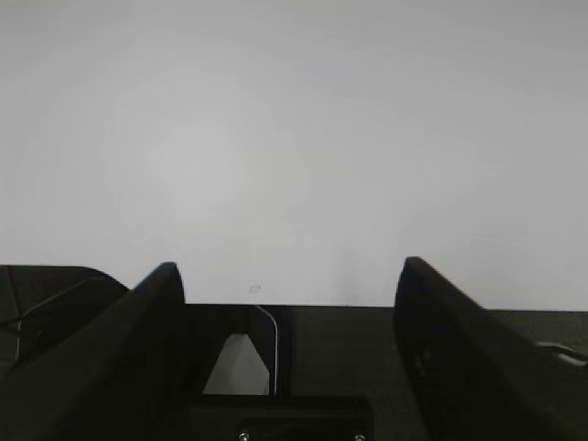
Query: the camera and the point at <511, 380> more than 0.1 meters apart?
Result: No.
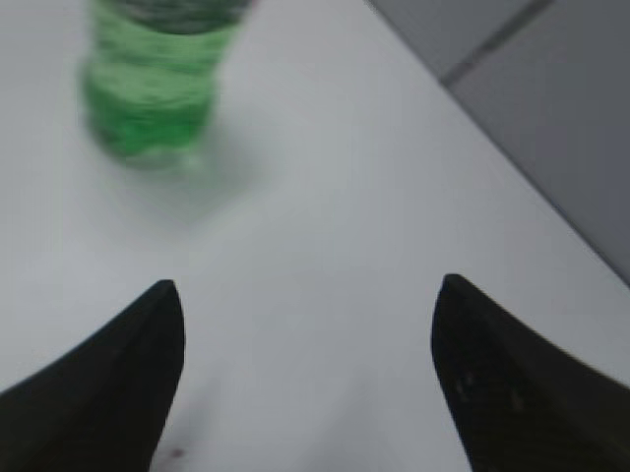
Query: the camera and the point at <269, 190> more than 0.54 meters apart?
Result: No.
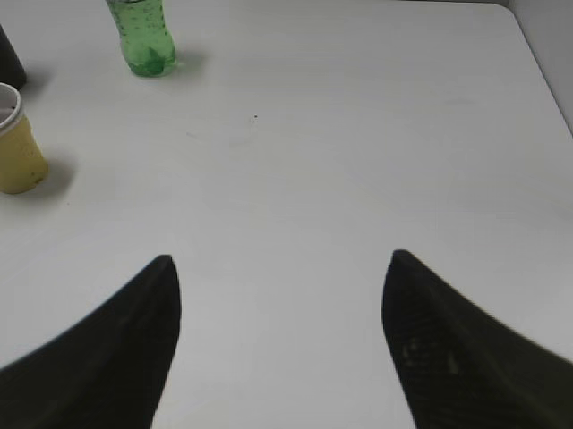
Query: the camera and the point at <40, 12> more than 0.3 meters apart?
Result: Yes.
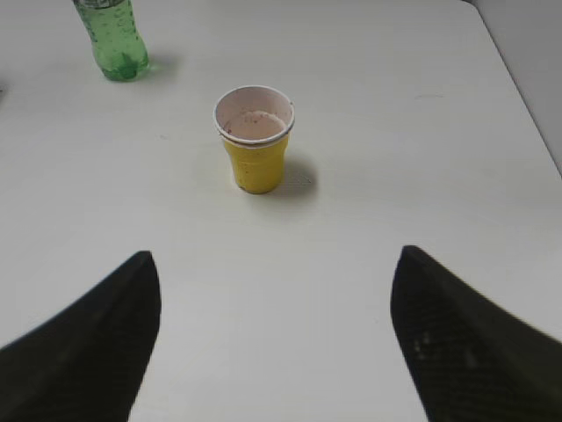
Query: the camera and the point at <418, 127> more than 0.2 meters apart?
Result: Yes.
